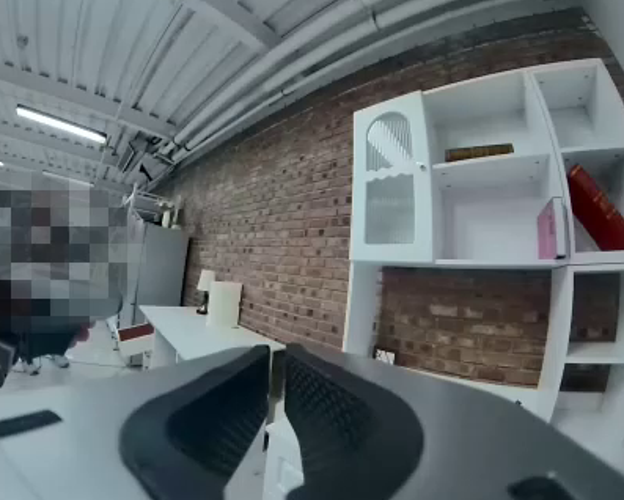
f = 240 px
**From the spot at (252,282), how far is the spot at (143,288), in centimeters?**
123.5 cm.

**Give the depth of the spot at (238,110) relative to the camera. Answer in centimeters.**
175.1 cm.

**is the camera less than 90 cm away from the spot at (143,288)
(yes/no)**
No.

